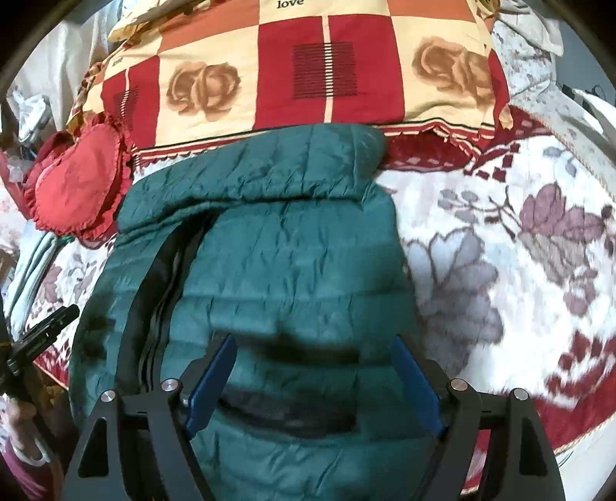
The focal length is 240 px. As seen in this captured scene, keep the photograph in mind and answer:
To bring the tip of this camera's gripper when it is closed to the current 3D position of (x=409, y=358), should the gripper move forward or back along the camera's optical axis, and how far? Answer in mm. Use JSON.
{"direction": "back", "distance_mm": 39}

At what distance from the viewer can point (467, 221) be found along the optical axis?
0.22 metres

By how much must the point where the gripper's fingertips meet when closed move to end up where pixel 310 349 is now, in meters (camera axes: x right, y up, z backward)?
(-0.001, -0.013, -0.020)

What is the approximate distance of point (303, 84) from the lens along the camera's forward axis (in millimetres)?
336

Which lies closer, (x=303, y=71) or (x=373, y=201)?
(x=373, y=201)

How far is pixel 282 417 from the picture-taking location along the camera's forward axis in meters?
0.13

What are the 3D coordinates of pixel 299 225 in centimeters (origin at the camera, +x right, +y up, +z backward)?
(-1.0, 4.5, -21.9)

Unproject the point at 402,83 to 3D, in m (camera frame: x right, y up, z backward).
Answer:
(0.165, 0.339, -0.301)

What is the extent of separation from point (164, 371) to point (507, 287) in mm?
308

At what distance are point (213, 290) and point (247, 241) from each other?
0.06 m

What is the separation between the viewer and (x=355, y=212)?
0.688 feet

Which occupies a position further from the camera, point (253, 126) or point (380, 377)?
point (253, 126)

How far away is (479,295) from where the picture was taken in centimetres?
16.5

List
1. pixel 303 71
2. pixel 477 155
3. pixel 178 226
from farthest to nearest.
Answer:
1. pixel 303 71
2. pixel 477 155
3. pixel 178 226

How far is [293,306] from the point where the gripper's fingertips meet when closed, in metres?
0.04

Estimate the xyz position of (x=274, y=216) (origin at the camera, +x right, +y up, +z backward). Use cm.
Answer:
(-3.7, 5.9, -23.7)

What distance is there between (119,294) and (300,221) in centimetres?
24.8

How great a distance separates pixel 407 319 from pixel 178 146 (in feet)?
1.81

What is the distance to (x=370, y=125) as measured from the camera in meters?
0.35

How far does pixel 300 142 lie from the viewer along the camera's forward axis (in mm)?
261

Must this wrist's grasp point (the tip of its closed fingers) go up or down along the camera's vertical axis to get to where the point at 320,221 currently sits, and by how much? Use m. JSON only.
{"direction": "up", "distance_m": 0.084}

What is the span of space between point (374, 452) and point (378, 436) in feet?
0.03

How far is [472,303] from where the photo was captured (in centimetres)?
16.3

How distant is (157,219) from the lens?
0.28 meters

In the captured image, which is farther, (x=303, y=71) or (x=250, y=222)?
(x=303, y=71)

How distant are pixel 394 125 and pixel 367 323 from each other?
0.37 metres

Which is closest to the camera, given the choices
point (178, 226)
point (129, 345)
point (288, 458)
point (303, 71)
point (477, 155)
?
point (288, 458)
